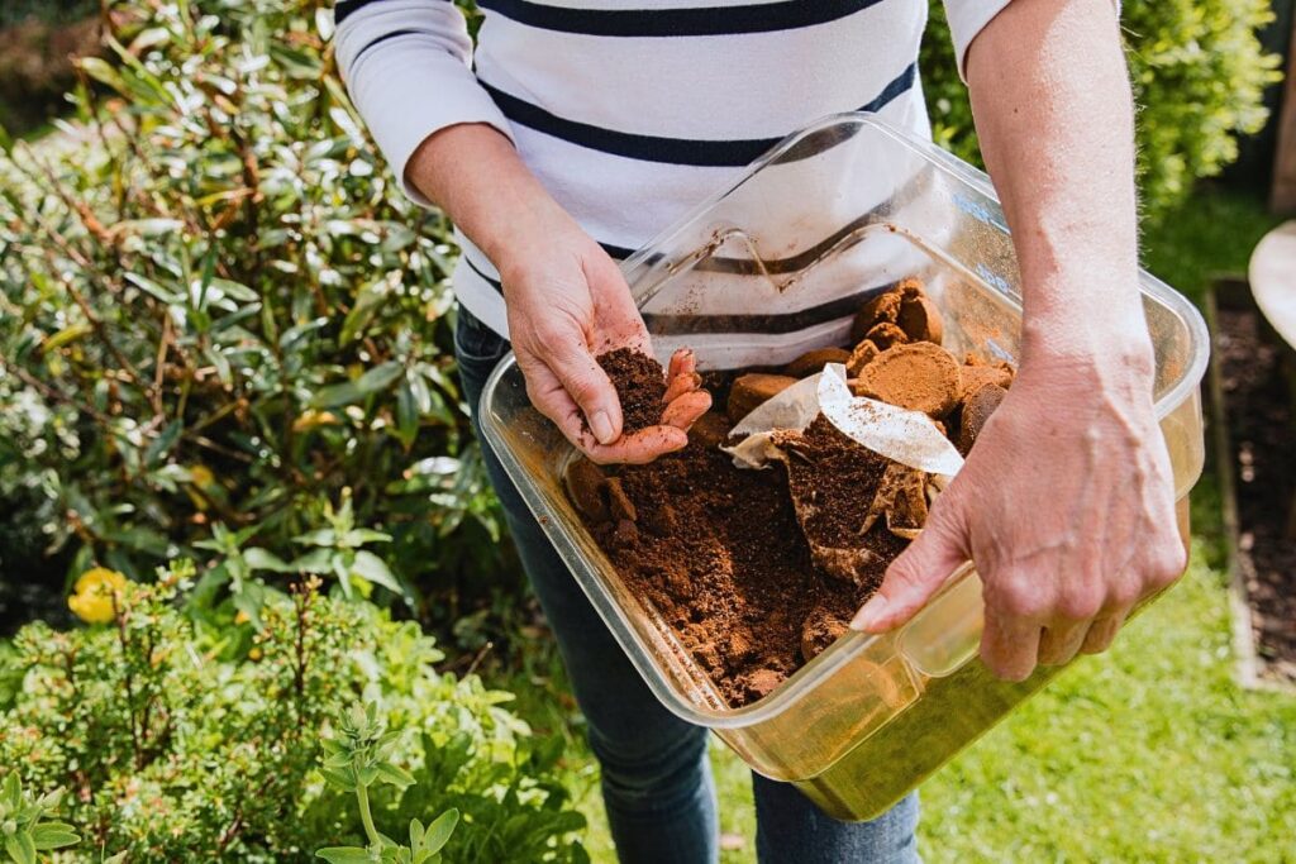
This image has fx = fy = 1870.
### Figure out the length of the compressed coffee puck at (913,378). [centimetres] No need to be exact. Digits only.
5

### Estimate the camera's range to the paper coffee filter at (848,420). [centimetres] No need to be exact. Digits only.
94

